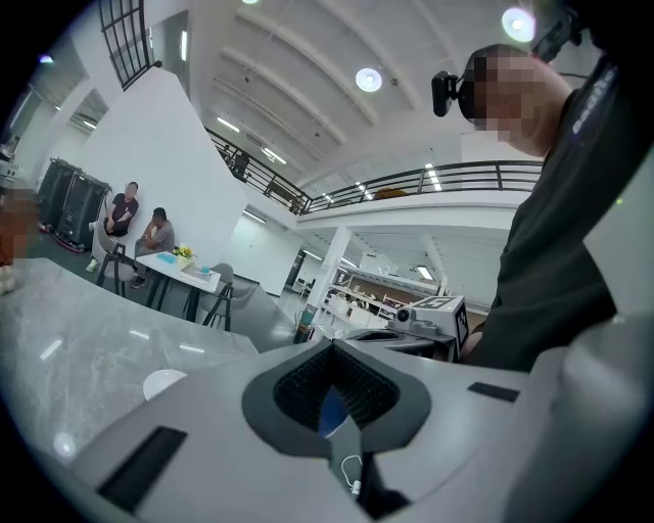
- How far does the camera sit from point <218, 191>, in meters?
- About 2.404 meters.
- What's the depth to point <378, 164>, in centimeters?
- About 496.7 centimeters.
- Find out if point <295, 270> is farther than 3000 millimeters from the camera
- Yes.
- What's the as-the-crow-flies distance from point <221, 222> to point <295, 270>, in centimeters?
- About 388.6 centimeters.
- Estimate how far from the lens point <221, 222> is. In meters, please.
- About 2.544 meters.
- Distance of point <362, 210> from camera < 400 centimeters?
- Yes.
